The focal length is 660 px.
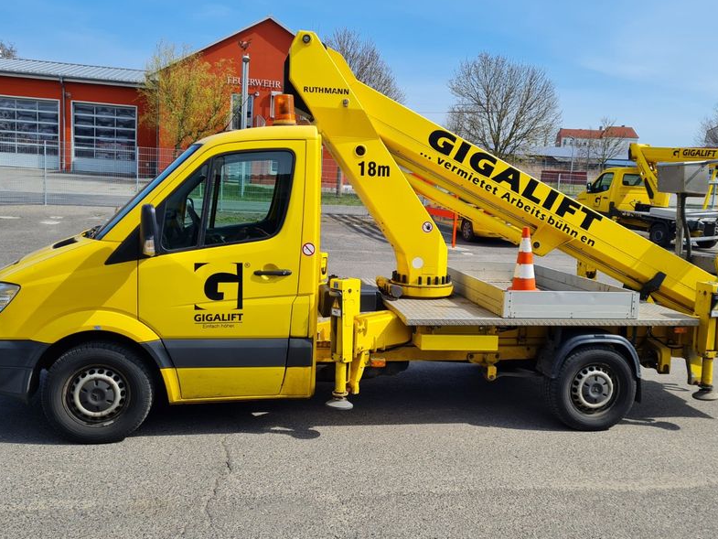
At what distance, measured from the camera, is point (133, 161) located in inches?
1011

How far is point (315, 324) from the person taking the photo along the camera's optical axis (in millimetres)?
4899

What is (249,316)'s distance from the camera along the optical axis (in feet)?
15.7

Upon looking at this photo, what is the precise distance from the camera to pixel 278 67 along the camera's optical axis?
35.1 metres

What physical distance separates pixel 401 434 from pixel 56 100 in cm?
3531

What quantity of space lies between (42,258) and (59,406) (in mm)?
1036

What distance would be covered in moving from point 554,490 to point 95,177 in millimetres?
24378

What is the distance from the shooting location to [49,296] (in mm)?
4544

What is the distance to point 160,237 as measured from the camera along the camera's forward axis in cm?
463

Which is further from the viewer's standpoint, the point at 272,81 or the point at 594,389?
the point at 272,81

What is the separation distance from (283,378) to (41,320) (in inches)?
67.7

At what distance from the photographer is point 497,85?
127ft

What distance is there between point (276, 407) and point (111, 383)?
1454 millimetres

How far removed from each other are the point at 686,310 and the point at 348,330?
3.17m

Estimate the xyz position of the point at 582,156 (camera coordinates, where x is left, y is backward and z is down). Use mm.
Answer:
(-21037, -62094, -10616)

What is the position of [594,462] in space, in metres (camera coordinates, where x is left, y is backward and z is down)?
(-1.66, -4.70, 1.36)

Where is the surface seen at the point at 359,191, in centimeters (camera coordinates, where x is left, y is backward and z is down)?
(0, -546, -64)

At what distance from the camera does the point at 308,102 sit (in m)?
5.26

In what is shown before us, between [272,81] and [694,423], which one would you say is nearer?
[694,423]

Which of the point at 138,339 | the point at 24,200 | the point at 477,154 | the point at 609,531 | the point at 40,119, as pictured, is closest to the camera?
the point at 609,531

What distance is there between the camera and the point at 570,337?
5302 mm

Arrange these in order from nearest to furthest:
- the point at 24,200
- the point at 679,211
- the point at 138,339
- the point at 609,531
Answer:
the point at 609,531
the point at 138,339
the point at 679,211
the point at 24,200

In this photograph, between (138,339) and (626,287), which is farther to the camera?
(626,287)
